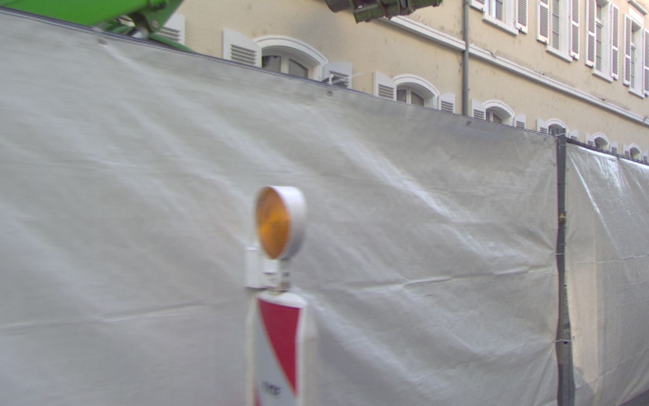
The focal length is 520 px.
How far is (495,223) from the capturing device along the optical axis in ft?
8.28

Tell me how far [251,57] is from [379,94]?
0.72 meters

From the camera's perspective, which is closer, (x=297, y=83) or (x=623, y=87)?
(x=297, y=83)

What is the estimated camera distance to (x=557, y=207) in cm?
292

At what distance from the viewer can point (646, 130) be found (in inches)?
692

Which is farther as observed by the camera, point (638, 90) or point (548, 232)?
point (638, 90)

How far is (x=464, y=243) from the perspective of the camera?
7.57 feet

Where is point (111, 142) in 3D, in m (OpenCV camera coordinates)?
(-0.49, -0.13, 1.24)

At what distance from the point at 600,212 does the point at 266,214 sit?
258 centimetres

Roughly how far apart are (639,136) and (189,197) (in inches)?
753

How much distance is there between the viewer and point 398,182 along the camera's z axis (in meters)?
2.14

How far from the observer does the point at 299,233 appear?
182 centimetres

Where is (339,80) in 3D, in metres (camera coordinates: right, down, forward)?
(0.05, -0.37, 1.68)

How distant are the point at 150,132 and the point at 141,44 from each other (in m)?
0.27

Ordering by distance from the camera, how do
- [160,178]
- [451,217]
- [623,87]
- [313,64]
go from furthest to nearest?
[623,87]
[451,217]
[313,64]
[160,178]

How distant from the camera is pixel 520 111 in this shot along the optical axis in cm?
1204

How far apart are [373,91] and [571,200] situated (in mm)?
1670

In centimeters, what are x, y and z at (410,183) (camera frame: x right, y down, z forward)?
(36, -8, 219)

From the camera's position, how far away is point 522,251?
8.77ft

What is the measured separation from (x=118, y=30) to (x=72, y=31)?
12 cm

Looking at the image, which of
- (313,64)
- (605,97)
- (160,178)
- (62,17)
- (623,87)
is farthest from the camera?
(623,87)

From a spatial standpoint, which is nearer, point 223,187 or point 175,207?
point 175,207

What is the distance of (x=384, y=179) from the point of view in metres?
2.04
